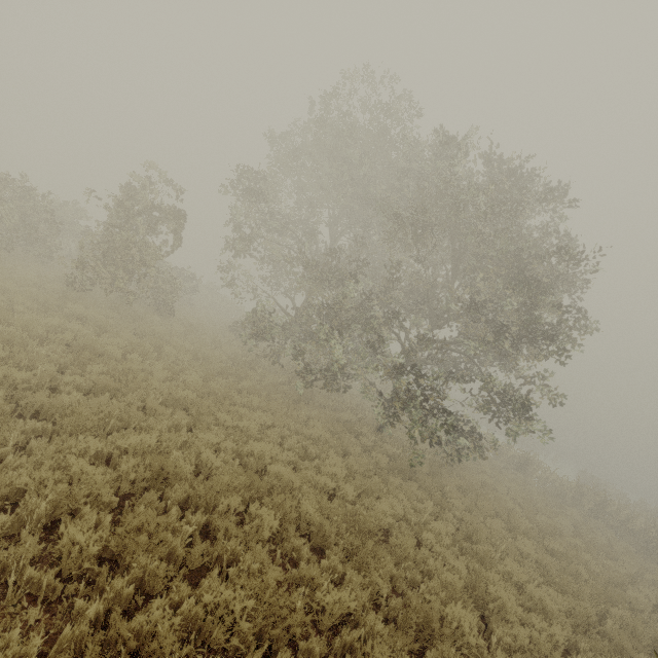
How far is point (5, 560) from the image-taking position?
11.1 feet

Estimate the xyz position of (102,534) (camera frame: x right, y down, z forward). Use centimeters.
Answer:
(-285, 258, 414)

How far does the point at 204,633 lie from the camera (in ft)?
12.2

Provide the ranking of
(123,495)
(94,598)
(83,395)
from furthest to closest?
(83,395), (123,495), (94,598)

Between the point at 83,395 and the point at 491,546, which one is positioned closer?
the point at 83,395

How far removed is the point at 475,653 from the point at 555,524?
10751 millimetres

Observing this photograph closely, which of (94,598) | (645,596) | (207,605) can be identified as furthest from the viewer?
(645,596)

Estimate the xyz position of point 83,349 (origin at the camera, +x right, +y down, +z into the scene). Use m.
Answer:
(-6.89, 0.56, 9.25)

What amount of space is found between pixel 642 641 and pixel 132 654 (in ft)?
36.6

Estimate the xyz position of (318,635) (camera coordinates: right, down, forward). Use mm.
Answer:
(-144, 4096, 4391)

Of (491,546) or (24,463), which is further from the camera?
(491,546)

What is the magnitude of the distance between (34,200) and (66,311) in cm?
781

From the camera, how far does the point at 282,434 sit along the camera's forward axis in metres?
10.1

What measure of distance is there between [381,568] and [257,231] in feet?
48.3

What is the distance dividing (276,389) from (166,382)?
5.29 meters

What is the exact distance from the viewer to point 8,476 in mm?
4191

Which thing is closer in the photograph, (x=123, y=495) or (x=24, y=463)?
(x=24, y=463)

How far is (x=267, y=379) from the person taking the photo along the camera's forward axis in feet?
47.5

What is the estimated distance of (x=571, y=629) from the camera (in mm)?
6816

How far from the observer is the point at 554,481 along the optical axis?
2064 cm

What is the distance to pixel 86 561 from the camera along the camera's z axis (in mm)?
3885

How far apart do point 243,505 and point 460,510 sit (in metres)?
7.79
